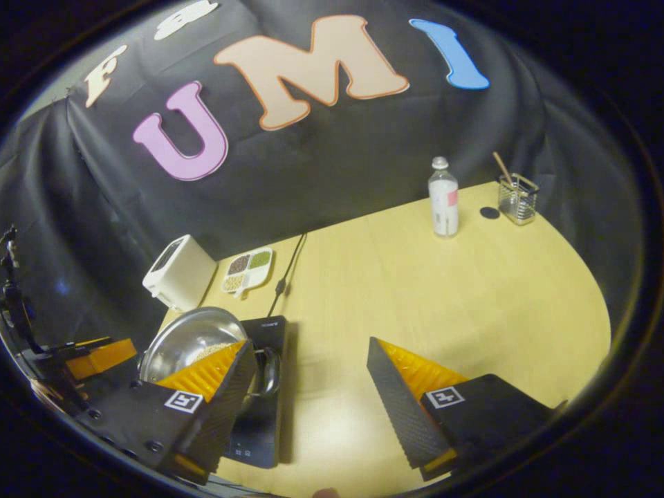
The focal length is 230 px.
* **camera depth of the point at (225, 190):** 21.4 inches
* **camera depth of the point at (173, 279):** 19.0 inches
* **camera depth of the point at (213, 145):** 17.5 inches
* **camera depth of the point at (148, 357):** 10.0 inches
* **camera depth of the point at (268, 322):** 14.7 inches
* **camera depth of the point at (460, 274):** 14.8 inches
